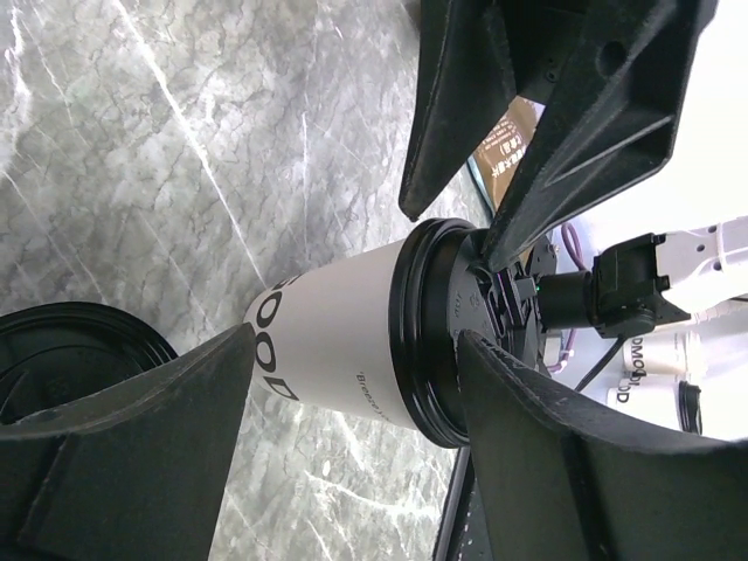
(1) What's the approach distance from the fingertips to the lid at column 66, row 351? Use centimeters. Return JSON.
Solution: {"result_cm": 0.5}
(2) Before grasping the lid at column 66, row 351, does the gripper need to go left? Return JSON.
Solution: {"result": true}
